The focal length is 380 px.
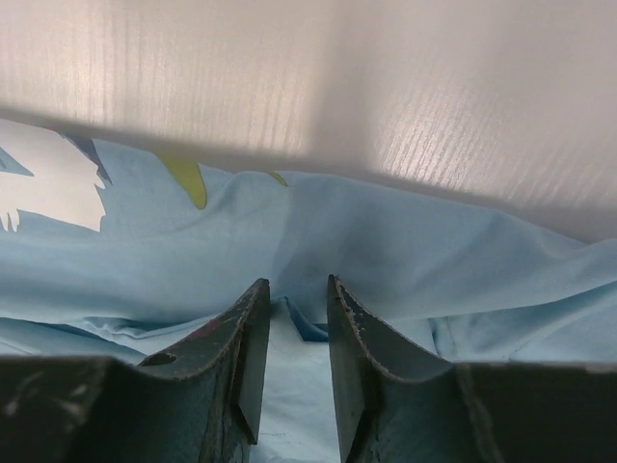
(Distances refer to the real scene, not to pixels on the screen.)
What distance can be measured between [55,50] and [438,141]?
0.490ft

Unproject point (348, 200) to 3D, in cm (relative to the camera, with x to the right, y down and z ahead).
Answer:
(1.6, -1.3, 14.7)

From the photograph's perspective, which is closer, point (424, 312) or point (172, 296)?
point (424, 312)

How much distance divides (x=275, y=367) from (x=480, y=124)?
0.139 meters

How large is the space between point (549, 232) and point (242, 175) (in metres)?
0.120

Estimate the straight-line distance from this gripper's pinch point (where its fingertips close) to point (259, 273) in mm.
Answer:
23

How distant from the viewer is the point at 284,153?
0.494 ft

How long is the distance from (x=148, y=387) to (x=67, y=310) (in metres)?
0.183

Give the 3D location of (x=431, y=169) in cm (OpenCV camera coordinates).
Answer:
(4.8, -2.6, 14.7)

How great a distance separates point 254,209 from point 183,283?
0.178 ft

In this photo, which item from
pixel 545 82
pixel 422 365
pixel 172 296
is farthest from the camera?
pixel 172 296

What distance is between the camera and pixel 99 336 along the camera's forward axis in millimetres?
193

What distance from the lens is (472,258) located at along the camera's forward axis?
147 mm

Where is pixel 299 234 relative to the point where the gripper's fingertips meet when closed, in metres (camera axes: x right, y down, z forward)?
(0.000, -0.020, 0.004)

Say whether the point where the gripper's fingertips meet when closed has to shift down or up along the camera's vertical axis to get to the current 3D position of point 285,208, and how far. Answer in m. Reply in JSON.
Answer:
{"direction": "up", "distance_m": 0.030}

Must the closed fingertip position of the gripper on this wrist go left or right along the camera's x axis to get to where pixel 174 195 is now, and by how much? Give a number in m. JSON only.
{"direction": "left", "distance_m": 0.048}

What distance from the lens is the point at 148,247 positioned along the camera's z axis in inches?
6.51

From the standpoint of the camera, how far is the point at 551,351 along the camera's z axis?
6.29 inches

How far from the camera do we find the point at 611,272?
13.3 cm

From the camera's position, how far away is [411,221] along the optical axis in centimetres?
14.9

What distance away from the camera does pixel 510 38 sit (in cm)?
12.6

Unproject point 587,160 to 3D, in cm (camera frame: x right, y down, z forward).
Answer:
(10.4, -2.8, 13.9)

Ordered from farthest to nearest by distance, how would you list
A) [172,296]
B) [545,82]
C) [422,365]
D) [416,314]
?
[172,296]
[416,314]
[545,82]
[422,365]

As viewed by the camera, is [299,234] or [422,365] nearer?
[422,365]

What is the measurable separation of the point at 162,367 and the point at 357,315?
5.4cm

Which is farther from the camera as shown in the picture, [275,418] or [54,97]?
[275,418]

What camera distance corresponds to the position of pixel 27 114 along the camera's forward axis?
154 millimetres
